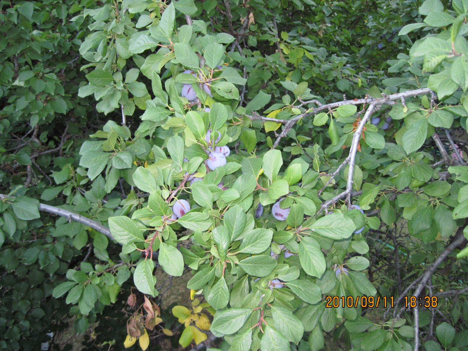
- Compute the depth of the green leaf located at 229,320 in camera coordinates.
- Roughly 18.3 in
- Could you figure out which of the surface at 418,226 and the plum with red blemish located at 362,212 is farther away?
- The surface at 418,226
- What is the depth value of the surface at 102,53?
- Roughly 30.5 in
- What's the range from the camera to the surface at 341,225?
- Roughly 18.7 in
